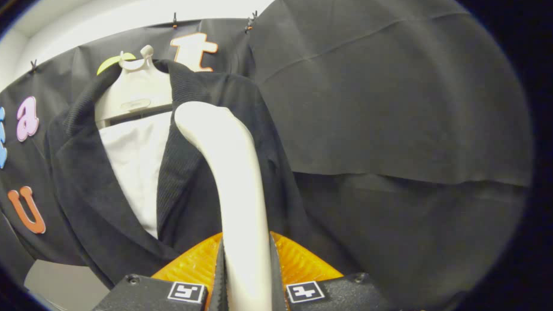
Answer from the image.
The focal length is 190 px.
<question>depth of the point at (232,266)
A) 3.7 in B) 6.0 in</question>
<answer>A) 3.7 in</answer>
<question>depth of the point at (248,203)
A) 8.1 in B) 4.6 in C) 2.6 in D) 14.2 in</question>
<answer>B) 4.6 in</answer>
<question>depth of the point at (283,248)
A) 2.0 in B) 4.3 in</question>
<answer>B) 4.3 in</answer>
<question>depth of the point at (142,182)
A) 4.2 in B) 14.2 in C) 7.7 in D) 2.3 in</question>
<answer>C) 7.7 in</answer>
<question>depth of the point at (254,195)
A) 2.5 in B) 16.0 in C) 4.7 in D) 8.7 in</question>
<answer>C) 4.7 in</answer>
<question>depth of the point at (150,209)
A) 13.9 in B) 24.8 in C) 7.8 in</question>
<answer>C) 7.8 in</answer>
